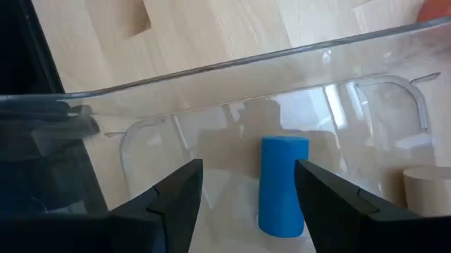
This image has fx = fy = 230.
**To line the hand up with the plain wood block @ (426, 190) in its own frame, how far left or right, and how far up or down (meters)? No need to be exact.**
0.11 m right, 0.03 m down

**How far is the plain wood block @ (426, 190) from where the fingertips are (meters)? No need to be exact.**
0.12 m

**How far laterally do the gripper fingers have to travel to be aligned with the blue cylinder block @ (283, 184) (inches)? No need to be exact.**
1 in right

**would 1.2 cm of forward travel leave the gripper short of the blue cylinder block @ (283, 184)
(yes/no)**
yes

